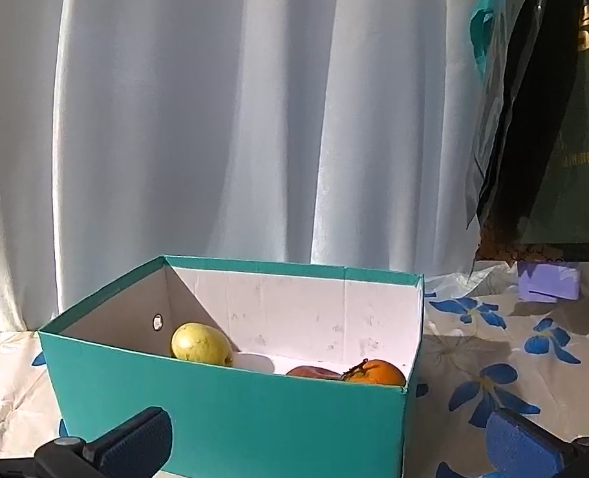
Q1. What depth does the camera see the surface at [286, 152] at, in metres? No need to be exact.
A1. 0.61m

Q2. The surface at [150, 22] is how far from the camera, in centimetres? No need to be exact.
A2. 52cm

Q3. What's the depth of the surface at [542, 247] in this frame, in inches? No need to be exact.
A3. 19in

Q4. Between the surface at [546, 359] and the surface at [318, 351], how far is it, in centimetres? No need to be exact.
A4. 26cm

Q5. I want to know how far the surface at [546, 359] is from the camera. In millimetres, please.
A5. 477mm

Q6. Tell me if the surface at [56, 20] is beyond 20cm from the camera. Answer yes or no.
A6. yes

